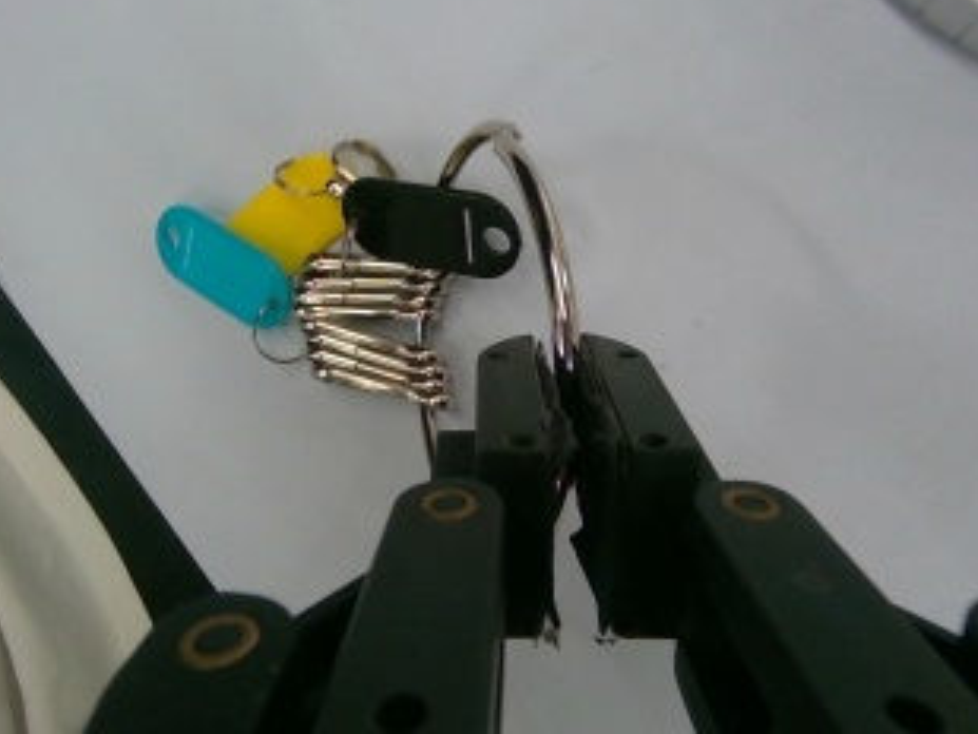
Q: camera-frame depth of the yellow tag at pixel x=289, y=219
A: approximately 182 millimeters
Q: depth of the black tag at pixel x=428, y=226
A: approximately 168 millimeters
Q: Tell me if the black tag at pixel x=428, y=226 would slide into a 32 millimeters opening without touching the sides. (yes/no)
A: yes
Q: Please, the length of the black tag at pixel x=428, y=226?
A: approximately 45 millimeters
